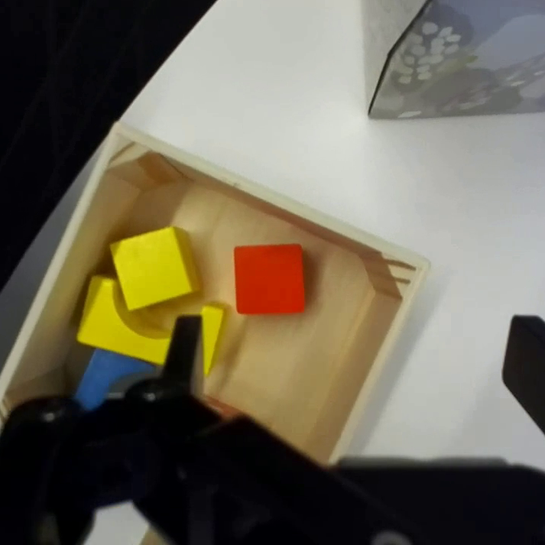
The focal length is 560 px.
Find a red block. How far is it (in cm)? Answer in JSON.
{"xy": [268, 264], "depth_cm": 23.6}
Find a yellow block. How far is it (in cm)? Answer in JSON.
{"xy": [153, 255], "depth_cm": 23.7}
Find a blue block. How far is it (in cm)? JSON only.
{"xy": [111, 366], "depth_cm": 25.5}
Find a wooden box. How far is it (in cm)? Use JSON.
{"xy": [299, 360], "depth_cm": 26.5}
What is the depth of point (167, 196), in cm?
26.6
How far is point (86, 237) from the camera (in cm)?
22.6
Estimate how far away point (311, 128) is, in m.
0.264
